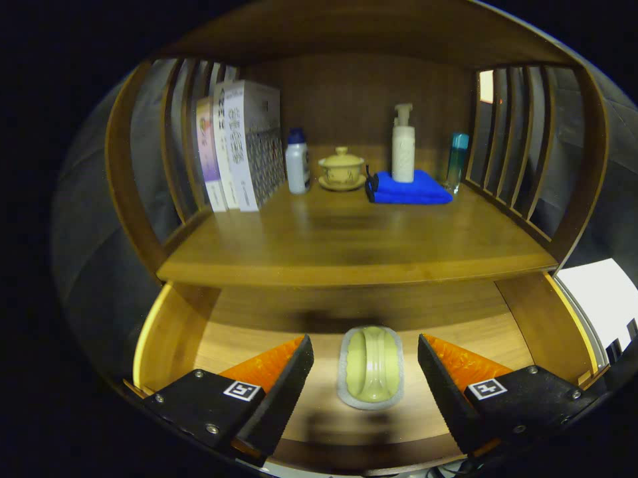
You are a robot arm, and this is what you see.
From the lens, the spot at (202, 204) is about 13.2 in away.
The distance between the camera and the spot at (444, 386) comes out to 2.6 in.
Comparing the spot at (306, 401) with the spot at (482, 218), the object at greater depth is the spot at (482, 218).
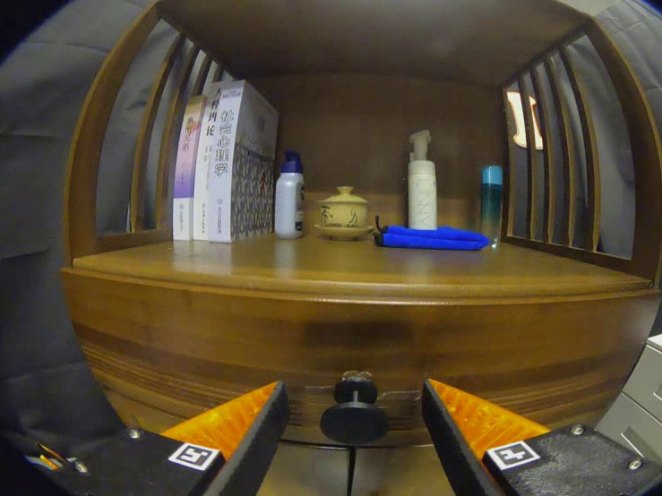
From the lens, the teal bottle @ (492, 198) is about 15.4 in away.
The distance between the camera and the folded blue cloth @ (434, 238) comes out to 13.4 in.
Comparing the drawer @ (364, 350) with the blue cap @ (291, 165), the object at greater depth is the blue cap.
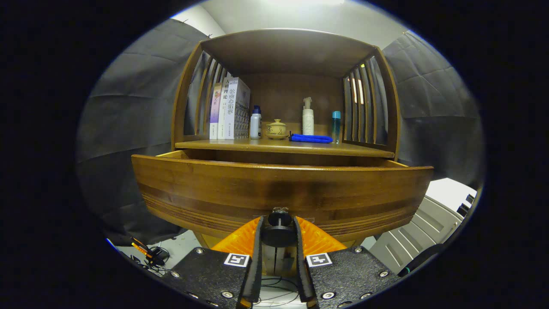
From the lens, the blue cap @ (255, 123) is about 18.8 in away.
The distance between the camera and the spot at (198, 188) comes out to 6.1 in.
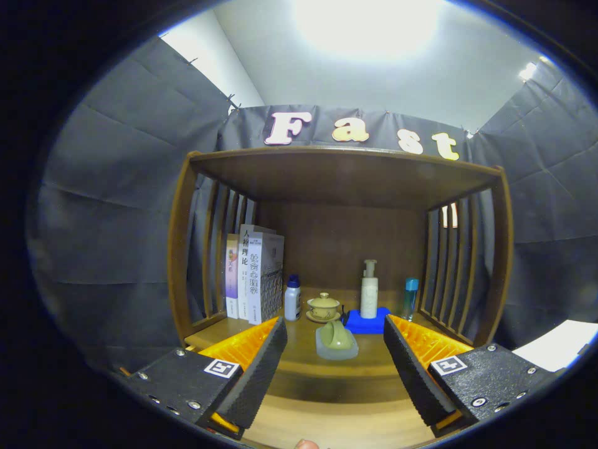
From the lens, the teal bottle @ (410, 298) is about 16.8 in away.
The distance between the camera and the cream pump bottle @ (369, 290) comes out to 18.2 in.
